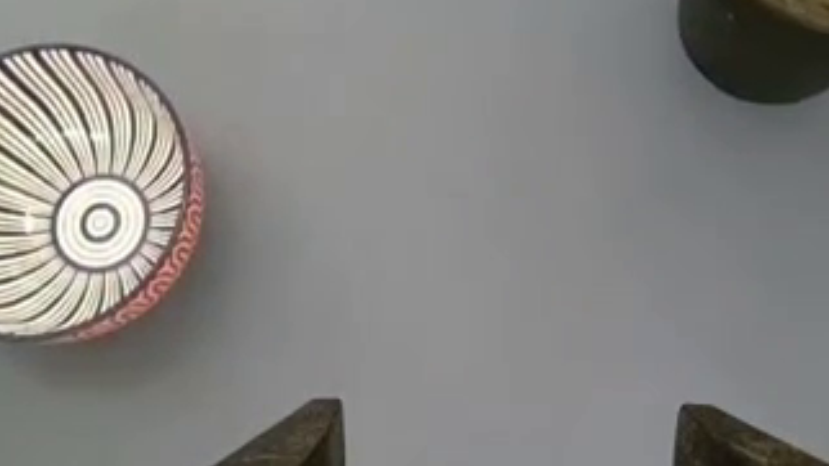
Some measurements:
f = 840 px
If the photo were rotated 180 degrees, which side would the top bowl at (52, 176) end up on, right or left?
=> Right
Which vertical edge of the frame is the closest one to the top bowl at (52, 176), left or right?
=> Left
